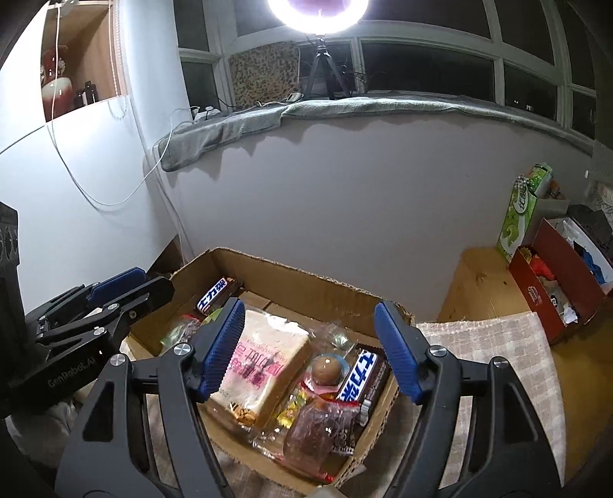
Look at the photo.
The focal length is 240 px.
Measured from the camera, the small brown egg-shaped sweet at (325, 369) is 18 cm away.
Measured from the camera, pixel (216, 88) is 104 cm away.
Measured from the camera, pixel (444, 190) is 55 cm away.
Measured from the camera, pixel (374, 336) is 22 cm away.
Measured from the camera, pixel (152, 332) is 22 cm away.
Measured from the camera, pixel (411, 121) is 46 cm away.
Pixel (358, 110) has a depth from the camera of 46 cm.
The picture puts pixel (438, 337) at a depth of 21 cm.
